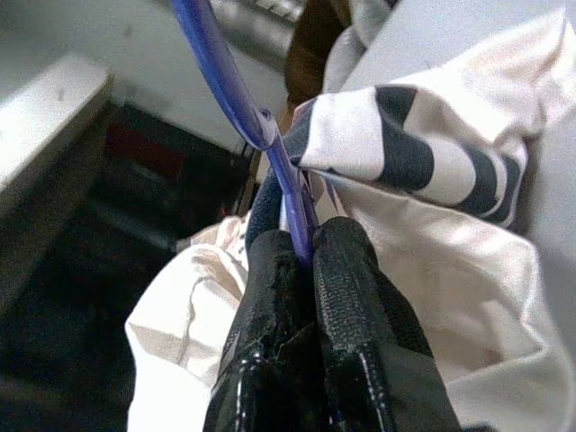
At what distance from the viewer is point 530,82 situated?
23.7 centimetres

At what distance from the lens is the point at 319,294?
0.219ft

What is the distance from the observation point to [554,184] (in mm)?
205

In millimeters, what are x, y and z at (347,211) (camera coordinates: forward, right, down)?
(123, 20, 0)

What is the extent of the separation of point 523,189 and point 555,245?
0.185 ft

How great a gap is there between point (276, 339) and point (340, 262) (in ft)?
0.067

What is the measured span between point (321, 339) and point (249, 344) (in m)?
0.013

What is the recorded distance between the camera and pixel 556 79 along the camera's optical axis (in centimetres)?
22.8

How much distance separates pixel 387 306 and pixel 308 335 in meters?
0.015

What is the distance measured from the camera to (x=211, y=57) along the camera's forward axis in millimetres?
58

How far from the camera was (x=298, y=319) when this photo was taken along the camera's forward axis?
0.217 feet

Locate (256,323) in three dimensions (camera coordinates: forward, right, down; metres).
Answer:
(0.061, -0.005, 0.018)

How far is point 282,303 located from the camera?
66mm

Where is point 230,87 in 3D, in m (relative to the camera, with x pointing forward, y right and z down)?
(0.061, -0.010, -0.021)

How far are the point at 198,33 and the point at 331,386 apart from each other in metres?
0.059

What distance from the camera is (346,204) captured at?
0.124 meters

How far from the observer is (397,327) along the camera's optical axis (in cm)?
6.0
